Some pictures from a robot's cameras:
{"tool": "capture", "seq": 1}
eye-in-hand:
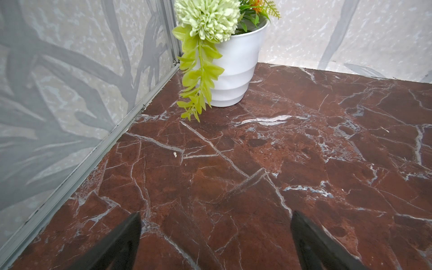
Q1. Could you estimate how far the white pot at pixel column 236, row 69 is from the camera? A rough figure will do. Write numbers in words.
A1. Twenty-one centimetres.

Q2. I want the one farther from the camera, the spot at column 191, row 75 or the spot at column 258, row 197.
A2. The spot at column 258, row 197.

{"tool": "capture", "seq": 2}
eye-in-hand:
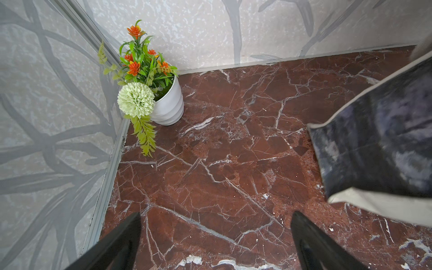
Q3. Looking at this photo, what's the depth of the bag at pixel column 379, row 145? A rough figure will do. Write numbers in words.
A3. Twenty-one centimetres.

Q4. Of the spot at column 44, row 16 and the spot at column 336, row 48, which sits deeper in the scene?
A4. The spot at column 336, row 48.

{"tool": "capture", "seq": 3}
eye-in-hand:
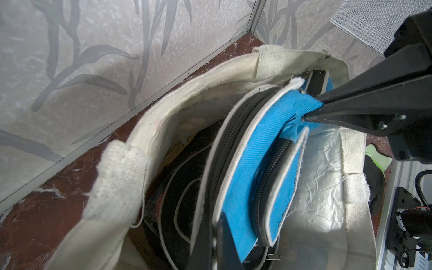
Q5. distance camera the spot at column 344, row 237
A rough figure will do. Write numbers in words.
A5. Twenty-one centimetres.

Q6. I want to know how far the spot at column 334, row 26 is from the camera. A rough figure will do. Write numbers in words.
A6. Fifty-two centimetres.

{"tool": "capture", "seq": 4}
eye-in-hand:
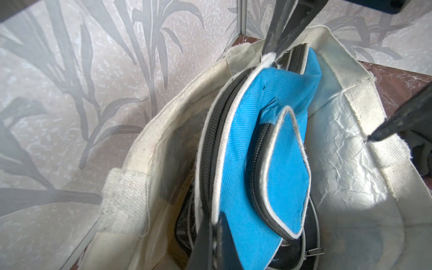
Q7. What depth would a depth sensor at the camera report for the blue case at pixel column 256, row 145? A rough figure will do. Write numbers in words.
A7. Eleven centimetres.

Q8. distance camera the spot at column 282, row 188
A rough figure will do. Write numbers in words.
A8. Fourteen centimetres.

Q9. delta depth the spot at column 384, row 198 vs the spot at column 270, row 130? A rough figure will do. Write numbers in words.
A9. Eight centimetres.

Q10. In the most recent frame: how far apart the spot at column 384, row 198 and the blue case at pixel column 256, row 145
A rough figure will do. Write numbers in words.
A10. Twenty-one centimetres.

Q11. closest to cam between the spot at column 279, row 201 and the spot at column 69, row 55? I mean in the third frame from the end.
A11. The spot at column 279, row 201.

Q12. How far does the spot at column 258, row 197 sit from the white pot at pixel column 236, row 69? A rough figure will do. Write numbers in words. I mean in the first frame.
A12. Sixteen centimetres.

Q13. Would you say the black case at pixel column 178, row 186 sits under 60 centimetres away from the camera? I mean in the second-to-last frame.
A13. Yes.

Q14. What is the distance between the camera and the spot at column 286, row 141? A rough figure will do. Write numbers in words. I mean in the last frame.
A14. Fourteen centimetres.

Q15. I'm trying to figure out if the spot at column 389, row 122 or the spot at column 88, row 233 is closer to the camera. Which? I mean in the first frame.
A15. The spot at column 88, row 233.

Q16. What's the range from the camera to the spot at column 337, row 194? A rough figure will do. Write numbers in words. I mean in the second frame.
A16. Twenty-eight centimetres.

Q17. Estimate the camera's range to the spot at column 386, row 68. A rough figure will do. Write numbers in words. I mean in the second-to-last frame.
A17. Eleven centimetres.

